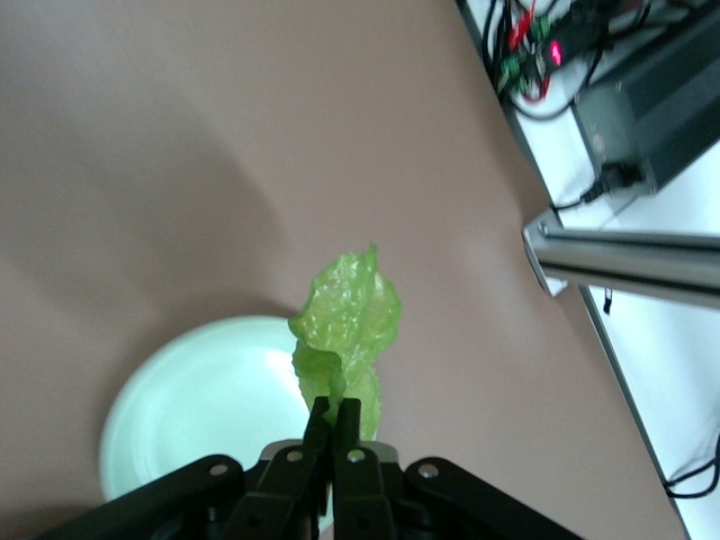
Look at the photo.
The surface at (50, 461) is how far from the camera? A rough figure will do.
0.30 metres
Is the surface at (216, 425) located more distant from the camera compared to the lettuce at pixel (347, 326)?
Yes
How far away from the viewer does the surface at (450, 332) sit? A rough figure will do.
0.41 metres
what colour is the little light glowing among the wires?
pinkish red
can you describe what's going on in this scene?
a black gripper is holding a piece of leafy lettuce over a tabletop, with a round plate partly behind it. off to the right, past the table edge, there's a metal bar, a dark box and a bunch of cables on a white surface.
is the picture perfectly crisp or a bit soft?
a bit soft
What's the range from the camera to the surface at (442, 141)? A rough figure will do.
0.38 metres
